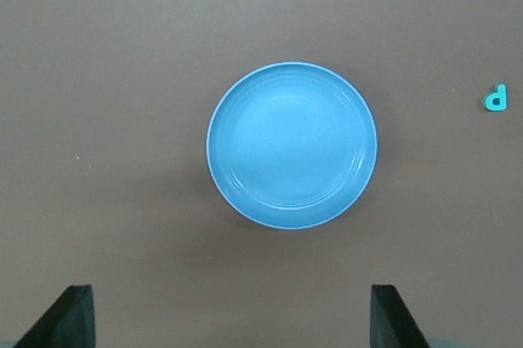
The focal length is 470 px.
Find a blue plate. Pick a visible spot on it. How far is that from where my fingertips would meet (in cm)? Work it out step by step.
Where the fingertips would meet: at (233, 295), depth ≈ 16.4 cm
Blue plate: at (290, 142), depth ≈ 56.4 cm
Forward = object depth − fingertip depth = 56.4 − 16.4 = 40.0 cm
Right of the fingertips ≈ 4.3 cm
Down from the fingertips ≈ -3.3 cm
Distance = √(forward² + right² + down²) = √(40.0² + 4.3² + (-3.3)²) = 40.4 cm
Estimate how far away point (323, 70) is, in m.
0.533
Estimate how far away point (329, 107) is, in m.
0.558
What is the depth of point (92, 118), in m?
0.561
